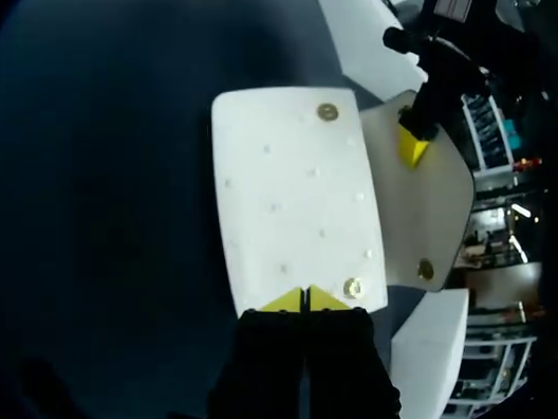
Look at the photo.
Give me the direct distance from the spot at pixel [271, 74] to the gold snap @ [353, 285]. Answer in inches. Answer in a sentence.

The distance of the spot at pixel [271, 74] from the gold snap @ [353, 285] is about 11.2 inches.

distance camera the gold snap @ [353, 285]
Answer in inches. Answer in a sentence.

The range from the camera to the gold snap @ [353, 285] is 6.5 inches.

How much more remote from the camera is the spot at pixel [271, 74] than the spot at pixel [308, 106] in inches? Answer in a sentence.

The range offset of the spot at pixel [271, 74] beyond the spot at pixel [308, 106] is 3.8 inches.

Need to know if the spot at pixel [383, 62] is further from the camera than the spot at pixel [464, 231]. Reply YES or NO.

YES

